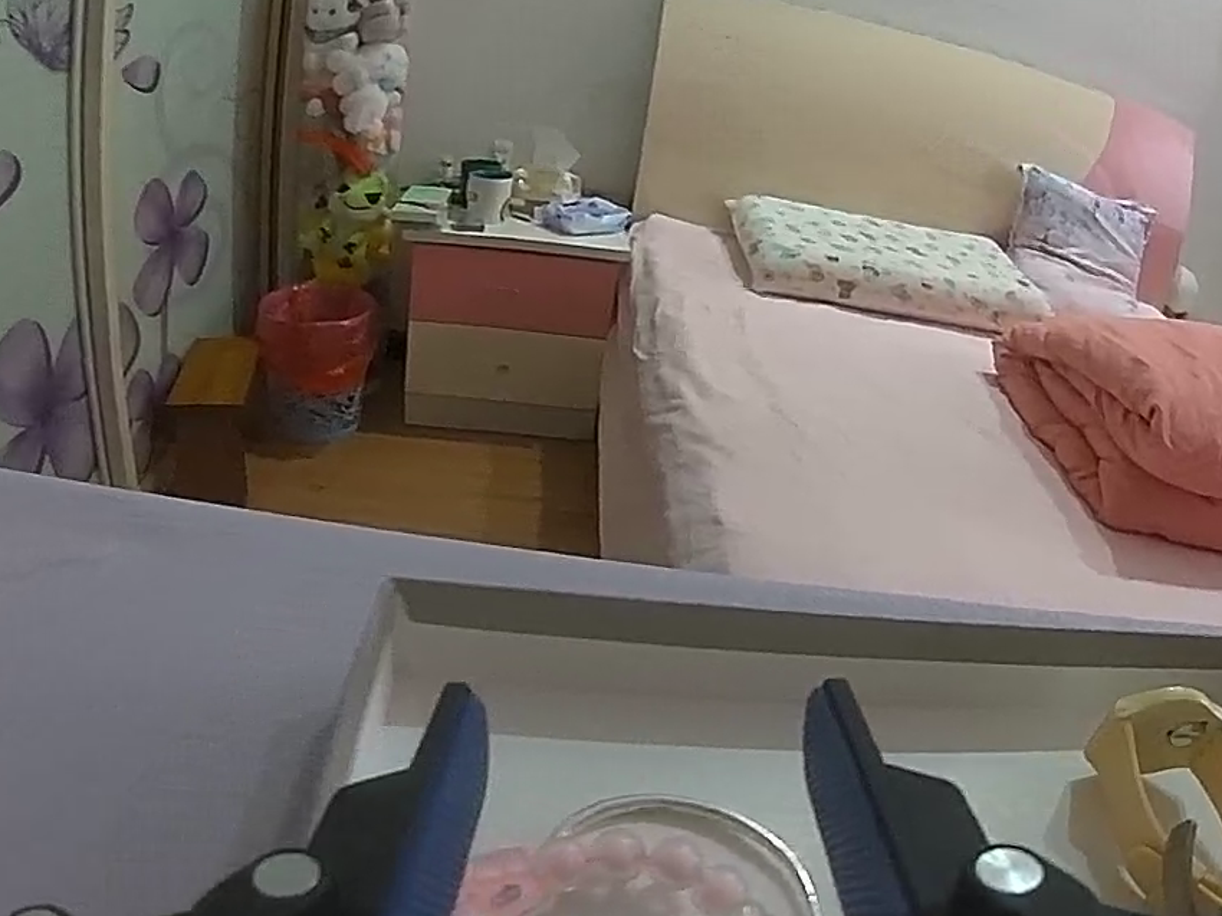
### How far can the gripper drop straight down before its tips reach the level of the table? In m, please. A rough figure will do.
About 0.09 m.

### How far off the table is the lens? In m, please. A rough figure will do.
About 0.18 m.

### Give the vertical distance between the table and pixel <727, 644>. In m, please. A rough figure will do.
About 0.02 m.

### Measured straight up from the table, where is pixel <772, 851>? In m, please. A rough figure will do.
About 0.00 m.

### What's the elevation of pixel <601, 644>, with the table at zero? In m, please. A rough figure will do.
About 0.02 m.

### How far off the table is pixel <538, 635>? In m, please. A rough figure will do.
About 0.02 m.

